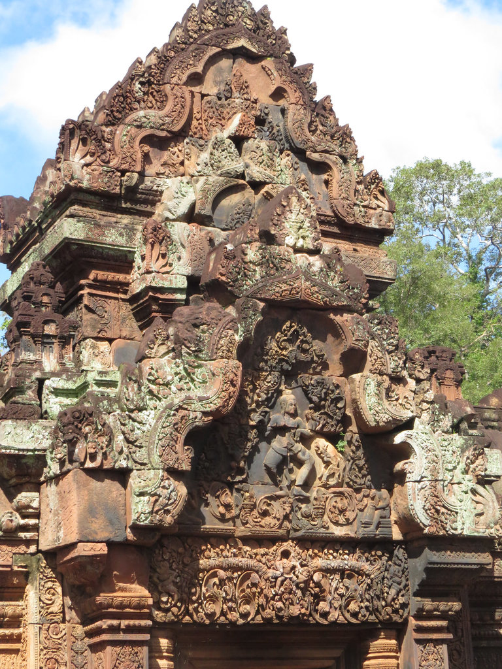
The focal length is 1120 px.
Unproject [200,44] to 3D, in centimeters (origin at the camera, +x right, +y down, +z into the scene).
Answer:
(-45, -263, 1012)

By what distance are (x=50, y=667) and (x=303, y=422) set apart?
108 inches

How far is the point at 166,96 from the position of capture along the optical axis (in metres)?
9.87

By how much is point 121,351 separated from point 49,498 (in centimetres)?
151

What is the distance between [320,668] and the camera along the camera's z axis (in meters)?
9.33

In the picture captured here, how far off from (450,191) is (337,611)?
58.5ft

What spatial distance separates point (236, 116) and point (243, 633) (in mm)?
4471

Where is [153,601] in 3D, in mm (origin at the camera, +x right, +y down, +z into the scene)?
(-716, 1957, 8188)

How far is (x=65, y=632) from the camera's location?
840 centimetres

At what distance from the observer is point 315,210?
9.41 m

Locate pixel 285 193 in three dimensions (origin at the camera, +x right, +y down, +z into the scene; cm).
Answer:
(29, -116, 918)

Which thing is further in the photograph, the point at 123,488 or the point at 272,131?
the point at 272,131

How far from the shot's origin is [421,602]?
914 centimetres

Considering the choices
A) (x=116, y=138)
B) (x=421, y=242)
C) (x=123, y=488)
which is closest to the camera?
(x=123, y=488)

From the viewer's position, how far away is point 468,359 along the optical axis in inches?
862

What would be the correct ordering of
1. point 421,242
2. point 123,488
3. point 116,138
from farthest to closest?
point 421,242, point 116,138, point 123,488

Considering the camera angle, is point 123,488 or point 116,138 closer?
point 123,488

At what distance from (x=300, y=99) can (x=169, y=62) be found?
4.19ft

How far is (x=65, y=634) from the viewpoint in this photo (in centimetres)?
840

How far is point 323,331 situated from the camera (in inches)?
364

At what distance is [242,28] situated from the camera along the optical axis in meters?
10.3

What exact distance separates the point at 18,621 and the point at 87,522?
1255 millimetres
